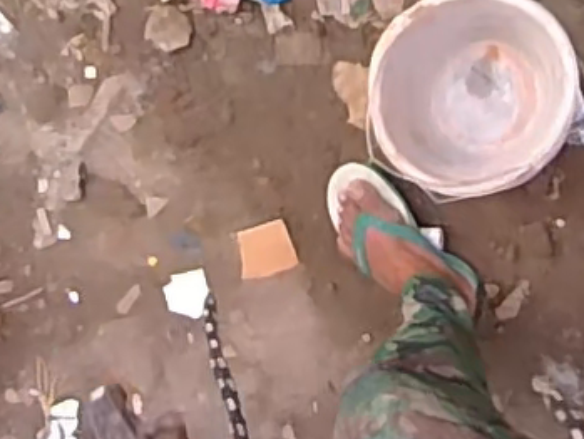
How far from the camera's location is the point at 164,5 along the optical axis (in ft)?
4.413

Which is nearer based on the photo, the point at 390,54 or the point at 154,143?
the point at 390,54

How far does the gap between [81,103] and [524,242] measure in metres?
0.687

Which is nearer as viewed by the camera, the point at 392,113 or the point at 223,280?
the point at 392,113

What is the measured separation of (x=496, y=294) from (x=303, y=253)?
295 mm

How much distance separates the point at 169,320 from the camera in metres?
1.428

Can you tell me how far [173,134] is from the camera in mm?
1379

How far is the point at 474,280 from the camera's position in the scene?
137.9cm

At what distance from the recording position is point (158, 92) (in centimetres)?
137.1

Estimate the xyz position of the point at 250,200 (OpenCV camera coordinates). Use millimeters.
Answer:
(-62, -29, 1389)

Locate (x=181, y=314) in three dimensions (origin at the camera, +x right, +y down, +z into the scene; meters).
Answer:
(-0.167, 0.143, 1.426)

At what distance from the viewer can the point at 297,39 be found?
1.355 metres

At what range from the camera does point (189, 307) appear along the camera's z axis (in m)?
1.420

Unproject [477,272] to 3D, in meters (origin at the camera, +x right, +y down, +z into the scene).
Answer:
(0.277, 0.079, 1.384)

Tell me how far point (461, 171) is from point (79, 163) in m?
0.567

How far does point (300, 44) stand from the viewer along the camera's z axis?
1.356 m

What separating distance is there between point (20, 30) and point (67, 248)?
1.079ft

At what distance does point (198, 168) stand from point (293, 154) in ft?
0.466

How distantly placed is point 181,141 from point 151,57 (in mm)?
128

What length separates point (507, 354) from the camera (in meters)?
1.413
